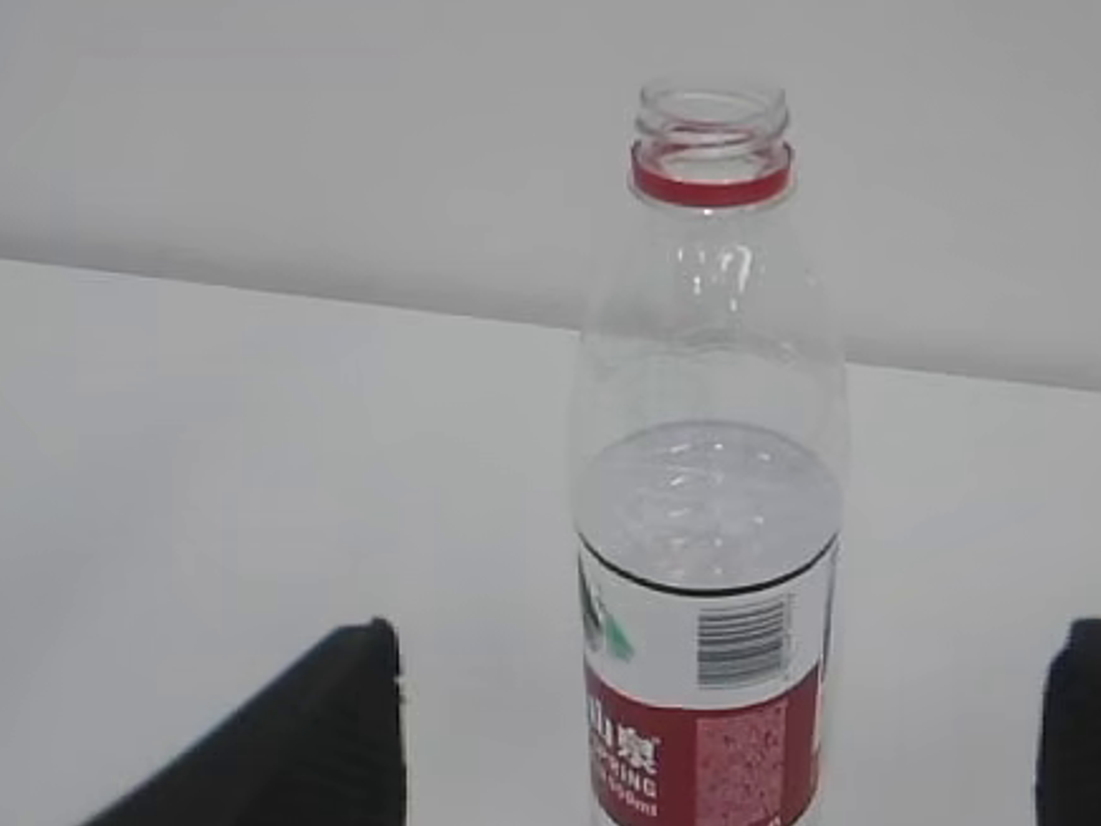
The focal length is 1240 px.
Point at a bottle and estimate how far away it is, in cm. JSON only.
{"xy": [708, 402], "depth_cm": 25.2}
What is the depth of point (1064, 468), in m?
0.514
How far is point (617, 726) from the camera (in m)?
0.301
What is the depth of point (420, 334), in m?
0.594
